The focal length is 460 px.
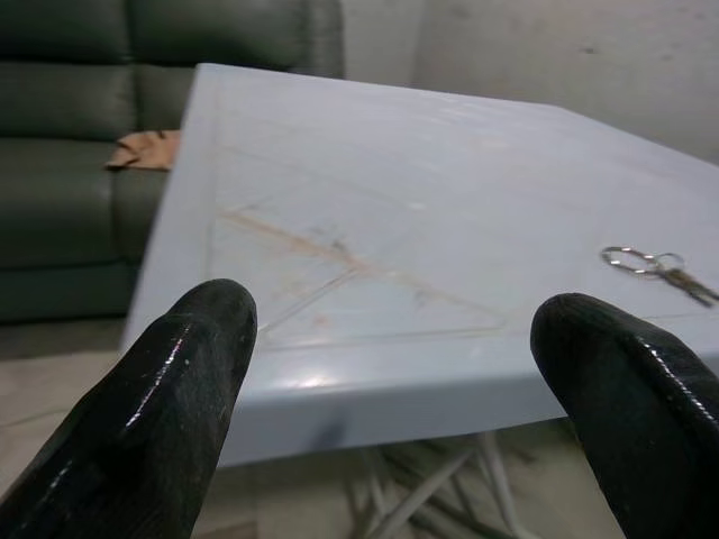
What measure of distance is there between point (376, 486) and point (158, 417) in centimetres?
88.7

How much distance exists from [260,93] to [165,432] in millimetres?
668

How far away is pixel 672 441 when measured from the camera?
0.206 ft

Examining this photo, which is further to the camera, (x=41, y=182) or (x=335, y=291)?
(x=41, y=182)

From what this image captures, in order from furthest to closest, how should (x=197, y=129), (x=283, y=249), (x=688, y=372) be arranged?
(x=197, y=129) > (x=283, y=249) > (x=688, y=372)

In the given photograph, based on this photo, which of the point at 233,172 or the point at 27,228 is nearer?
the point at 233,172

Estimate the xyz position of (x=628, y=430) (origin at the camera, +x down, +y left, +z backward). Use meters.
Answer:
(0.026, -0.042, -0.072)

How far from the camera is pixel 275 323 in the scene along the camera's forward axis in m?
0.22

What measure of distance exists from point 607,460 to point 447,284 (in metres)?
0.20

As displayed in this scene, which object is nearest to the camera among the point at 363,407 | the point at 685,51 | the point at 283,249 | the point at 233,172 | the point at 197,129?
the point at 363,407

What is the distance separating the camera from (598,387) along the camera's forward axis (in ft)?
0.26

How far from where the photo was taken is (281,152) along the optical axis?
1.473 ft

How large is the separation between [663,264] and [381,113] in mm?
444

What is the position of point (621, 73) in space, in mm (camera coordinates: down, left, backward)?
(-414, -545, -966)

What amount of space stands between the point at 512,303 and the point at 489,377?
0.239 feet

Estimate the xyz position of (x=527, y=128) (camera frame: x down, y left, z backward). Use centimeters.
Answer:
(-23.0, -26.7, -75.0)

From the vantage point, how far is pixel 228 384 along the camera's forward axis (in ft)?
0.28

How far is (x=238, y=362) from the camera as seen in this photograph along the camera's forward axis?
9.1 cm

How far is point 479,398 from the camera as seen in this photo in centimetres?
20.7

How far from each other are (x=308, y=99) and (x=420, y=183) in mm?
336

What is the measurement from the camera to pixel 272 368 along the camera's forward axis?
192 mm

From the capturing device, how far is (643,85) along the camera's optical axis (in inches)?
36.58
